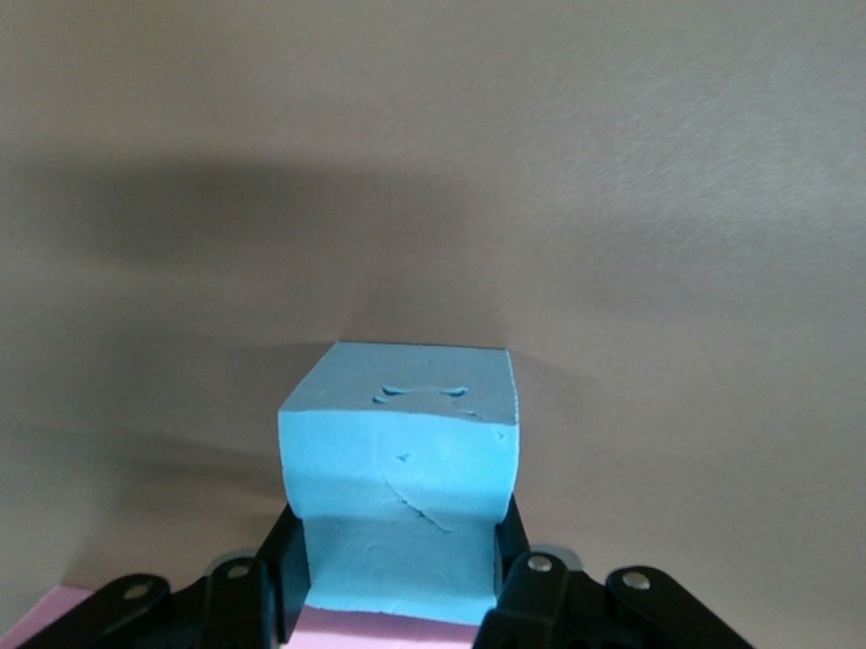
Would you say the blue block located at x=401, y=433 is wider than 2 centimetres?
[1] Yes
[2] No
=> [1]
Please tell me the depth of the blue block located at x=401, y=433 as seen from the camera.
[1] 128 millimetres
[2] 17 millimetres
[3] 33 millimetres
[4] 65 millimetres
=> [1]
